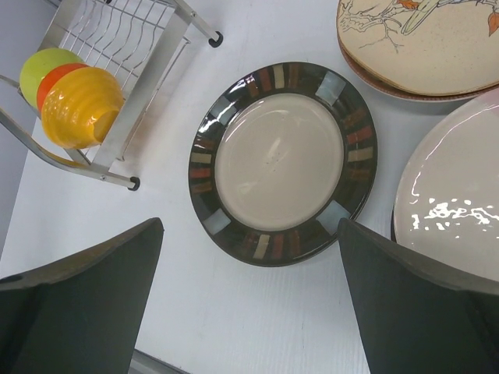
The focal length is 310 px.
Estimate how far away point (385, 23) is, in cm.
30.5
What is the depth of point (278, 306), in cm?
32.7
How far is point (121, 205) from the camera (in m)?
0.499
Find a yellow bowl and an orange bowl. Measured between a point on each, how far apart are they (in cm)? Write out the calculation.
Yellow bowl: at (82, 105), depth ≈ 39.3 cm
Orange bowl: at (61, 70), depth ≈ 41.7 cm
Gap in the image plane ≈ 7.1 cm
Depth gap = 41.7 - 39.3 = 2.4 cm
Distance = √(gap in the image plane² + depth gap²) = √(7.1² + 2.4²) = 7.5 cm
